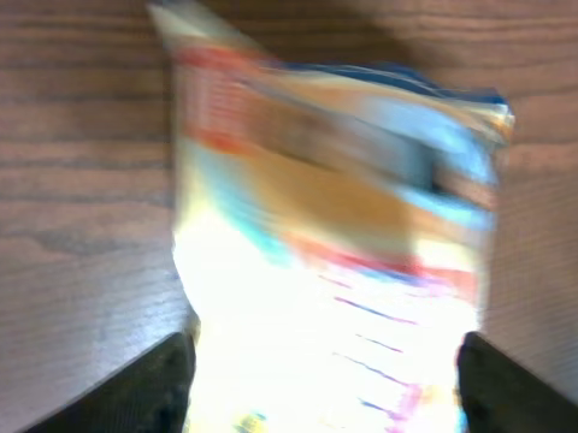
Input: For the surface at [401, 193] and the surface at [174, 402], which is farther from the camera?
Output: surface at [401, 193]
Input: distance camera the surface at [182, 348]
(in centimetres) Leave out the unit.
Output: 9.4
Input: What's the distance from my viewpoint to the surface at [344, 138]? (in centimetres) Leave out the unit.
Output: 13.3
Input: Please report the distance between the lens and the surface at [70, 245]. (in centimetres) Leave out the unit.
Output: 16.6
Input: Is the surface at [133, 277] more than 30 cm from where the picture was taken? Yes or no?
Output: No.
